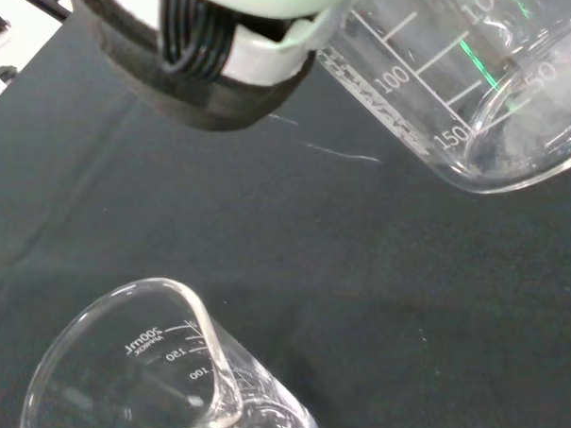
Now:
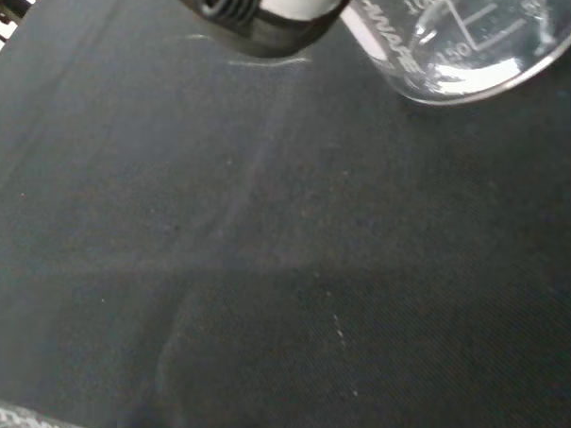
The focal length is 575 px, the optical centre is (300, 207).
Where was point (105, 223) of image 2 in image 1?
[206, 248]
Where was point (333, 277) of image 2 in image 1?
[415, 305]
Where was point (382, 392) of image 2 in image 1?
[456, 371]
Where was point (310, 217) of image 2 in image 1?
[394, 267]
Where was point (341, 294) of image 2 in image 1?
[422, 315]
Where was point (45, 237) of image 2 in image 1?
[141, 252]
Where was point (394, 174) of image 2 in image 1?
[452, 248]
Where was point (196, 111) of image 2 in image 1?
[282, 176]
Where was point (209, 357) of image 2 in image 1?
[326, 347]
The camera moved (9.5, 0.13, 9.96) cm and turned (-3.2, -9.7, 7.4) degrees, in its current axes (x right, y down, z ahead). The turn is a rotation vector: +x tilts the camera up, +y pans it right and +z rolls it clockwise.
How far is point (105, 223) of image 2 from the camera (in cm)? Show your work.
In image 1: (206, 248)
Lens distortion: small
With the camera's turn undone = (206, 248) rotated by (3.2, 9.7, -7.4) degrees = (308, 221)
Parallax in x = 308 - 105 = 203 px
Pixels from centre = 308 - 300 = 8 px
Depth = (focal length · move right - pixels from centre · move ahead) / parallax = (575 · 9.5 - 8 · 9.96) / 203 = (5462.5 - 79.68) / 203 = 5382.82 / 203 = 26.5 cm
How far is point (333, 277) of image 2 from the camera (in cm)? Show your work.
In image 1: (415, 305)
Lens distortion: small
With the camera's turn undone = (415, 305) rotated by (3.2, 9.7, -7.4) degrees = (530, 254)
Parallax in x = 530 - 333 = 197 px
Pixels from centre = 530 - 300 = 230 px
Depth = (focal length · move right - pixels from centre · move ahead) / parallax = (575 · 9.5 - 230 · 9.96) / 197 = (5462.5 - 2290.8) / 197 = 3171.7 / 197 = 16.1 cm
